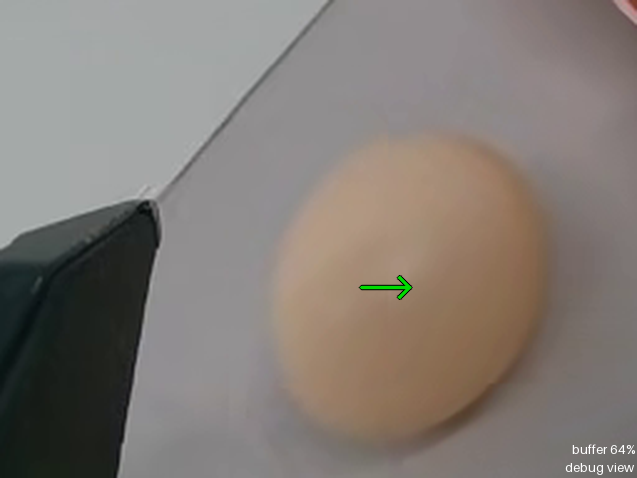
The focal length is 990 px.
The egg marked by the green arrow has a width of 1.6 inches.
